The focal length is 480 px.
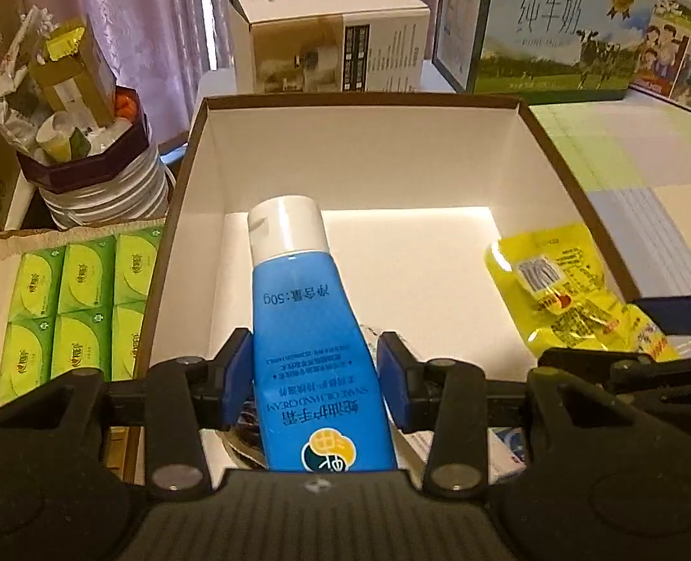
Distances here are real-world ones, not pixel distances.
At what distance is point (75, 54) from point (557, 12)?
0.763m

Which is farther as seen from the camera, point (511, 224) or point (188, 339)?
point (511, 224)

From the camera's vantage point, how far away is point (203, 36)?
3.919 ft

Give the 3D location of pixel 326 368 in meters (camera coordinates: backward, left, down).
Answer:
(-0.129, 0.005, 0.024)

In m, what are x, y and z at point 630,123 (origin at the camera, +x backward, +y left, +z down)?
(-0.509, -0.372, -0.190)

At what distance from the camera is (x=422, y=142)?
1.118 ft

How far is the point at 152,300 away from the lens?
0.203 meters

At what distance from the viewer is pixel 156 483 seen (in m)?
0.060

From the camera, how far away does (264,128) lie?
1.051 ft

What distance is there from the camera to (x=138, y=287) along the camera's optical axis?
1.773 feet

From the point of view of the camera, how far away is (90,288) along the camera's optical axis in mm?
536

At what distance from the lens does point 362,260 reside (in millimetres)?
361

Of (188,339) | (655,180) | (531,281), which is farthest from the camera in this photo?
(655,180)

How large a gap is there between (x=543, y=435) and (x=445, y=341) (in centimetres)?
24.7

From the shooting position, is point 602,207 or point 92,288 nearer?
point 602,207

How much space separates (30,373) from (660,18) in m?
0.924

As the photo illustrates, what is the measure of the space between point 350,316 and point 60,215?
93.0 centimetres

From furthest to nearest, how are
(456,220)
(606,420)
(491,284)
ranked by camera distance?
(456,220) → (491,284) → (606,420)

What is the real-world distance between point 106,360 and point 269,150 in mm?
313

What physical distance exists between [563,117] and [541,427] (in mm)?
533

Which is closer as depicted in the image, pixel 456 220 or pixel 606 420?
pixel 606 420

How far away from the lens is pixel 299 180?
1.184 ft

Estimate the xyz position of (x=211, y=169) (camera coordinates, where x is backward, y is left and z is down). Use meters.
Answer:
(-0.320, 0.094, -0.078)
